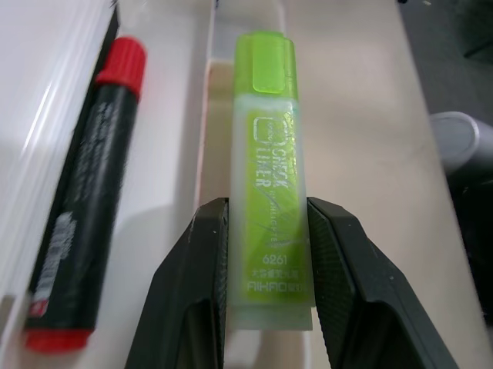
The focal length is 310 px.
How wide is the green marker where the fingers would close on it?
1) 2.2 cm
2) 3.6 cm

1) 2.2 cm

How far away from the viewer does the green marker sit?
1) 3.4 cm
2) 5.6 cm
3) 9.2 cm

3) 9.2 cm

